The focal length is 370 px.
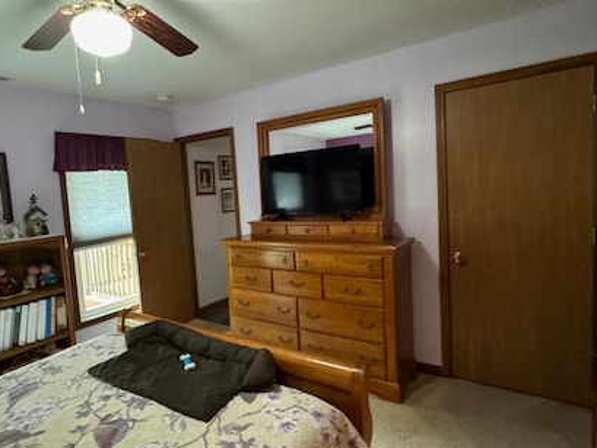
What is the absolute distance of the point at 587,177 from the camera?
90.4 inches

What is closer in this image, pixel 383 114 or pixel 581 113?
pixel 581 113

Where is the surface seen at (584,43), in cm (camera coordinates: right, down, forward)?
(153, -99, 225)

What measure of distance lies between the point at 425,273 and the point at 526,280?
576mm

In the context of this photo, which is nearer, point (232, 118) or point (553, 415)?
point (553, 415)

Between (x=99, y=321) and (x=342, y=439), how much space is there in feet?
8.97

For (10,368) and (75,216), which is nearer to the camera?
(10,368)

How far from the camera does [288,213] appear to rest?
3.06 meters

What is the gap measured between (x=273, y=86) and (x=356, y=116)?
34.5 inches

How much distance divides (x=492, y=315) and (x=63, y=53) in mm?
3227

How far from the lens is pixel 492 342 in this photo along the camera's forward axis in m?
2.62

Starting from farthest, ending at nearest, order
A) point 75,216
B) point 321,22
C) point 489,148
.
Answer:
point 75,216, point 489,148, point 321,22

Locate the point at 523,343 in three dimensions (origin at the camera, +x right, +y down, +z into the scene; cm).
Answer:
(138, 75, 254)

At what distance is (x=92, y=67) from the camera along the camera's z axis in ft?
7.98

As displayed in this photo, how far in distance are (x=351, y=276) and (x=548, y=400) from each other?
4.55 feet

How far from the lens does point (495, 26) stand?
2.43 m

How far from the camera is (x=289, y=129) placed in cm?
312

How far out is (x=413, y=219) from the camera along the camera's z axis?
2790 mm

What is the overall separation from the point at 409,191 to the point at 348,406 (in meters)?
1.78

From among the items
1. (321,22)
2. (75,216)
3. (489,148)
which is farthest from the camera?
(75,216)

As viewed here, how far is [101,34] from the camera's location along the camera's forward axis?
1.15 metres

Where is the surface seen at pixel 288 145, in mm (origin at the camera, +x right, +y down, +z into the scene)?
(-114, -670, 3132)

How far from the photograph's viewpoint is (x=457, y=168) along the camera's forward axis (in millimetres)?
2594
